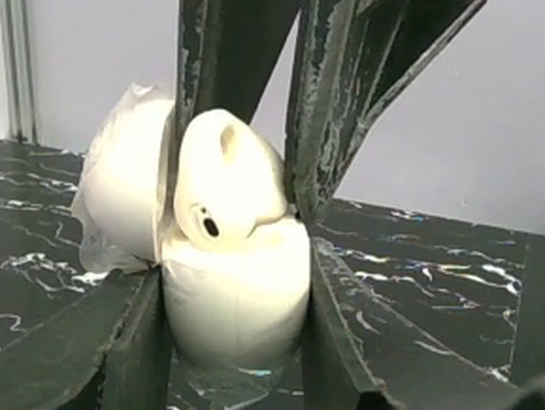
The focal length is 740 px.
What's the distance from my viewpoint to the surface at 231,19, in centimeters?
Measured from the camera, the surface at 231,19 is 13.4 cm away.
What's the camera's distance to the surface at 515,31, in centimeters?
The camera is separated from the surface at 515,31 by 77.0 cm.
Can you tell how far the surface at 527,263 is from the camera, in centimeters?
The surface at 527,263 sits 71.3 cm from the camera.
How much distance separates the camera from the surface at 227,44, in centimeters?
The scene depth at the surface at 227,44 is 13.4 cm.
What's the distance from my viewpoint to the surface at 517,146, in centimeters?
From the viewpoint of this photo, the surface at 517,146 is 81.5 cm away.
